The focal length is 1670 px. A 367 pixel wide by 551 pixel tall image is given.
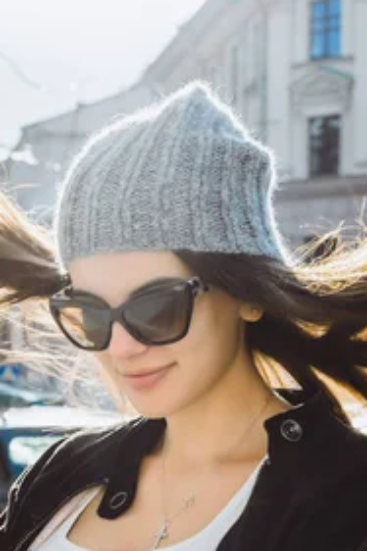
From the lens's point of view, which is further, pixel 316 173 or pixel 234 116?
pixel 316 173

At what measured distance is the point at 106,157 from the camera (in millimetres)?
2282

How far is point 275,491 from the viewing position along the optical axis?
2.08 meters

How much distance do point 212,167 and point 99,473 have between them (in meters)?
0.49

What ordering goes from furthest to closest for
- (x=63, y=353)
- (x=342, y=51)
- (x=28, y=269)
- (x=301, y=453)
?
1. (x=342, y=51)
2. (x=63, y=353)
3. (x=28, y=269)
4. (x=301, y=453)

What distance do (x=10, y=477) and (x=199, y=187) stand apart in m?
8.31

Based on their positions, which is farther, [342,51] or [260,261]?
[342,51]

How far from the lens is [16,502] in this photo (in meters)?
2.43

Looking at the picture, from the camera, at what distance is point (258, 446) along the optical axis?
7.44 feet

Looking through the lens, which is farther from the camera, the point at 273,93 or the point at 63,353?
the point at 273,93

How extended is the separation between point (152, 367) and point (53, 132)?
7314 cm

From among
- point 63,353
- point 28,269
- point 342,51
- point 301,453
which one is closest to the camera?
point 301,453

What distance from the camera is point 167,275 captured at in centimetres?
221

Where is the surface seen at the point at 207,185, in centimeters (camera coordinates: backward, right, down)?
(-222, 3, -12)

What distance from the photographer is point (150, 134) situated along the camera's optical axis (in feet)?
7.48

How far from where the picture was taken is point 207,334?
2231 mm

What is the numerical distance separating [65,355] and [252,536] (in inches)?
44.5

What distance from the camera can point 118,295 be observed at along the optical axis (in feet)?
7.25

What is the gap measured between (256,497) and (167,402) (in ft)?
0.68

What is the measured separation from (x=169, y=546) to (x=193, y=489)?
11 centimetres

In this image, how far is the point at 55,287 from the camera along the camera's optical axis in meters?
2.63

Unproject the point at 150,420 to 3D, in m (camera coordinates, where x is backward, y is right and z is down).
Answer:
(-2.47, -0.05, 0.22)

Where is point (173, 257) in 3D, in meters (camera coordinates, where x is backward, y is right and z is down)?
(-2.22, -0.01, -0.02)
